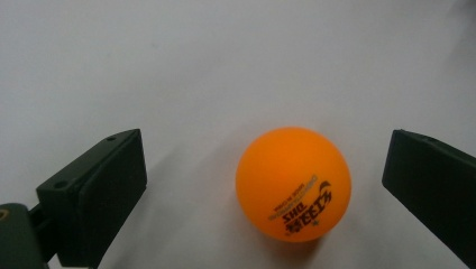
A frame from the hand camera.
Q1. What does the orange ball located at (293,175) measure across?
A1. ~3.6 centimeters

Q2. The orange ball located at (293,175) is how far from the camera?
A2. ~7.1 centimeters

